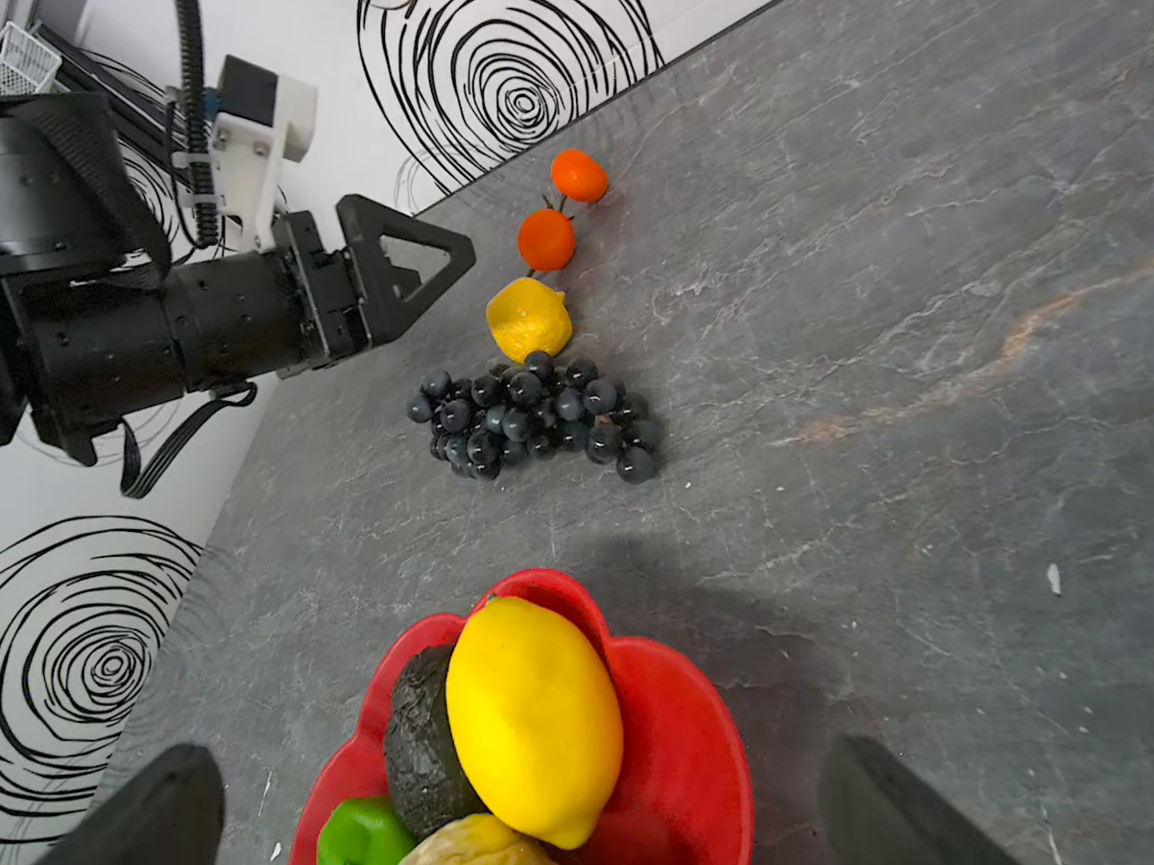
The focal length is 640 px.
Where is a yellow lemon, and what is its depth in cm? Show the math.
Pixel: (535, 716)
Edges: (446, 685), (622, 755)
Span in pixels = √((622 - 446)² + (755 - 685)²) = 189 px
True span ≈ 7.3 cm
Depth = focal length · true span / span in pixels = 640 · 7.3 / 189 = 24.7 cm
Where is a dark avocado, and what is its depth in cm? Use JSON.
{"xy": [433, 793], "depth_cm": 27.4}
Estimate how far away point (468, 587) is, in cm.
40.0
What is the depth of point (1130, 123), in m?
0.254
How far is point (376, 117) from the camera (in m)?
0.730
